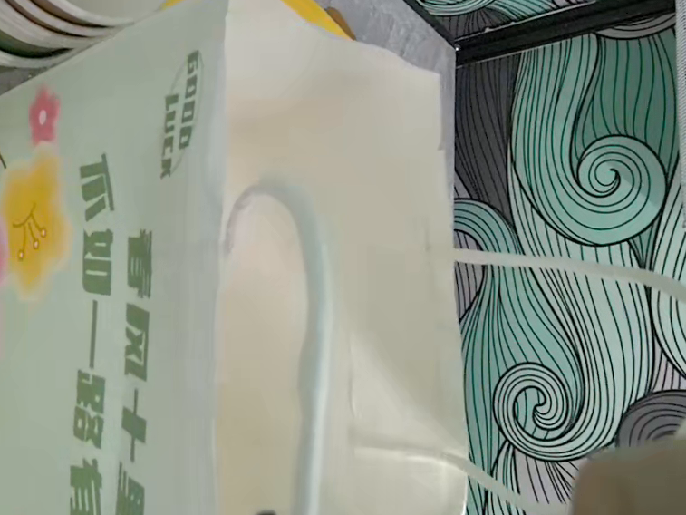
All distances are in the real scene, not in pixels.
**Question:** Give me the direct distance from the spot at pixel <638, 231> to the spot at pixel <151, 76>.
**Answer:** approx. 31.1 inches

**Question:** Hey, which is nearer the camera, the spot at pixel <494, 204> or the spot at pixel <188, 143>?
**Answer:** the spot at pixel <188, 143>

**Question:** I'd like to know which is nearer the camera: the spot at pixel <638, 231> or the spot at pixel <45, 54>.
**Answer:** the spot at pixel <45, 54>

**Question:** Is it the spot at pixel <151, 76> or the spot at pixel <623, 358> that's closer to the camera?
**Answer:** the spot at pixel <151, 76>

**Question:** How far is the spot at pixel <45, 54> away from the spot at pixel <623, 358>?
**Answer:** approx. 30.3 inches

